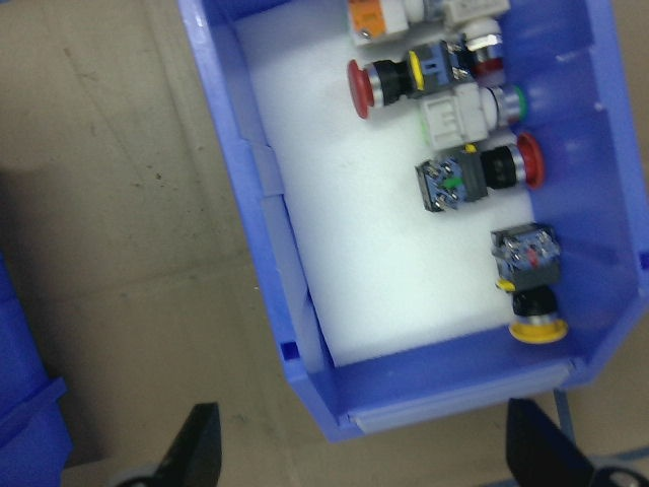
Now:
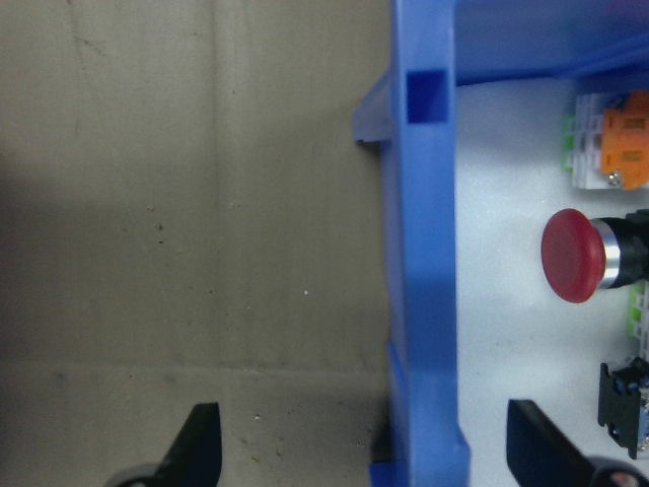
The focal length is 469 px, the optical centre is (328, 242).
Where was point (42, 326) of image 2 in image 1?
[103, 265]
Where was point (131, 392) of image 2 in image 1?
[171, 294]
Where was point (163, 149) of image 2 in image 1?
[147, 126]
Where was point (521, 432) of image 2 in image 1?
on the gripper
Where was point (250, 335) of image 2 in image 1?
[236, 231]
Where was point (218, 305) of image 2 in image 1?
[209, 217]
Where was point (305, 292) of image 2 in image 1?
hidden
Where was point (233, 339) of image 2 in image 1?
[225, 237]
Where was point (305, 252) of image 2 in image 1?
hidden
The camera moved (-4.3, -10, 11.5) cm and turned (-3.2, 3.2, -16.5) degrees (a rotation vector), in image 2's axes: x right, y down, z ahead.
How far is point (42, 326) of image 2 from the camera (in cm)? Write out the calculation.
Same point in image 1: (103, 265)
Lens distortion: small
Without the rotation = (103, 265) rotated by (3.2, -3.2, 16.5) degrees = (76, 169)
Disparity in y = 169 - 326 = -157 px
Pixels from centre = 169 - 242 = -73 px
Depth = (focal length * move down - pixels from centre * move ahead) / disparity = (469 * (-10) - (-73) * 11.5) / (-157) = (-4690 - (-839.5)) / (-157) = -3850.5 / (-157) = 24.5 cm
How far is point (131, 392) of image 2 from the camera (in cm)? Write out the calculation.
Same point in image 1: (171, 294)
Lens distortion: small
Without the rotation = (171, 294) rotated by (3.2, -3.2, 16.5) degrees = (137, 217)
Disparity in y = 217 - 392 = -175 px
Pixels from centre = 217 - 242 = -25 px
Depth = (focal length * move down - pixels from centre * move ahead) / disparity = (469 * (-10) - (-25) * 11.5) / (-175) = (-4690 - (-287.5)) / (-175) = -4402.5 / (-175) = 25.2 cm
